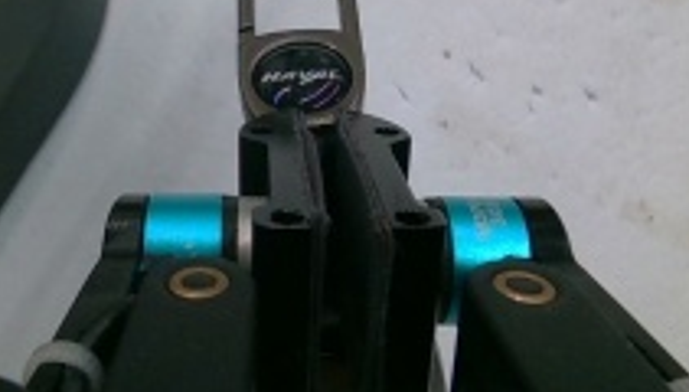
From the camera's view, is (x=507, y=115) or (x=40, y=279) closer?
(x=40, y=279)

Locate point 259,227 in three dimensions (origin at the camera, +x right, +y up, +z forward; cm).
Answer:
(-1.0, -0.4, 8.2)

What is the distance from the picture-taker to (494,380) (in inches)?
2.74

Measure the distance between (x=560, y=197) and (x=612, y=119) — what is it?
2.7 centimetres

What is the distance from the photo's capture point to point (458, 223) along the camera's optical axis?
89 mm

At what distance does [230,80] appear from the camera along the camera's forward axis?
0.615 feet

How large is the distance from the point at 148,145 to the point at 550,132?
4.13 inches

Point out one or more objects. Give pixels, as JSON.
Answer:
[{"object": "metal tag", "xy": [302, 47]}]

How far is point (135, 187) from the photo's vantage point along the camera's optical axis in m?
0.178

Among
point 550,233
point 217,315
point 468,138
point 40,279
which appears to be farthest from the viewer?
point 468,138

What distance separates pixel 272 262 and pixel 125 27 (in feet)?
0.425

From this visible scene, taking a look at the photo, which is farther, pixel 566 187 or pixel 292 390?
pixel 566 187

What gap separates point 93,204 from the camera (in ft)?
0.576

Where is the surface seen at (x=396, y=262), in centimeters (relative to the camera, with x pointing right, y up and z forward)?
(0.6, -0.7, 8.3)

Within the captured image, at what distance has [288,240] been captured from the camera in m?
0.082

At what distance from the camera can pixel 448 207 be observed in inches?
3.61

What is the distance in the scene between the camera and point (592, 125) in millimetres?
194
